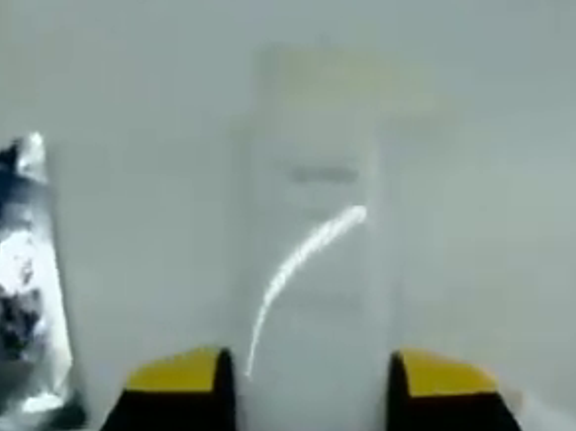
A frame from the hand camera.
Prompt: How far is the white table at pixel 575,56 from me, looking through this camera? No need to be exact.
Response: 19 cm.

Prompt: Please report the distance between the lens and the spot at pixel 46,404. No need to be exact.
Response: 13 cm.

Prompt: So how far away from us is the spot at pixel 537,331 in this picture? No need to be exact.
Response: 14 cm.

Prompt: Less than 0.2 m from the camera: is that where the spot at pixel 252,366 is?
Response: Yes.

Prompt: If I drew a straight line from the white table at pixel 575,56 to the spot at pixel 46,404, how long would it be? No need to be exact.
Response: 31 cm.

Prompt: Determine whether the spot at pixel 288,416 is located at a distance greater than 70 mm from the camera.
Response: Yes.

